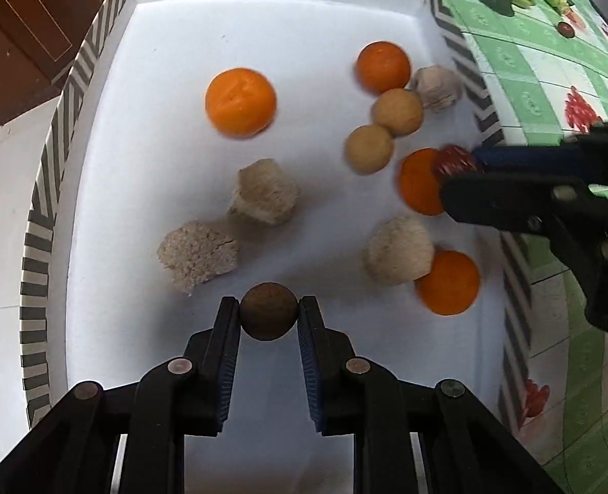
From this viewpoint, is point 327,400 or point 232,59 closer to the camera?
point 327,400

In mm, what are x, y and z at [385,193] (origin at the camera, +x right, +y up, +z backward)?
(42, 26, -154)

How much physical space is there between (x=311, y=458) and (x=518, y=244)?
0.143 meters

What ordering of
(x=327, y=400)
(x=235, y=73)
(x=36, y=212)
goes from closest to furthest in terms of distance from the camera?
(x=327, y=400), (x=36, y=212), (x=235, y=73)

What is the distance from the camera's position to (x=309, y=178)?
0.150 m

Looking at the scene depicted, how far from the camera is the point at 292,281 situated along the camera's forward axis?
0.141 meters

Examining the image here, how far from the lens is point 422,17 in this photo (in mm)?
181

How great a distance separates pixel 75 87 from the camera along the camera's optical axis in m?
0.110

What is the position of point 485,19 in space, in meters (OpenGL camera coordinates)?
(0.181, 0.206, -0.202)

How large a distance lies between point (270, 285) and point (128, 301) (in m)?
0.069

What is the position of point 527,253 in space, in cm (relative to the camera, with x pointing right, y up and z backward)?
(10.8, -0.5, -12.3)

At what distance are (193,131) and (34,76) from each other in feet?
4.370

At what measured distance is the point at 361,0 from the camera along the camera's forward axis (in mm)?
175

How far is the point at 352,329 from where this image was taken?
5.55 inches

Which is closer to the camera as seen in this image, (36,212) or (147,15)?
(36,212)

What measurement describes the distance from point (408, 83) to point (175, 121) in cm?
14.0

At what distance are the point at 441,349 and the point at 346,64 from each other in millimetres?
169

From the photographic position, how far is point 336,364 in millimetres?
83

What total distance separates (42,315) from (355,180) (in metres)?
0.160

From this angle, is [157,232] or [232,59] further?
[232,59]

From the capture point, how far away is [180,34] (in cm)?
15.5

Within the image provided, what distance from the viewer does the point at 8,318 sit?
756mm

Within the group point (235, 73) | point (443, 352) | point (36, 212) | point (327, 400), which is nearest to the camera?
point (327, 400)
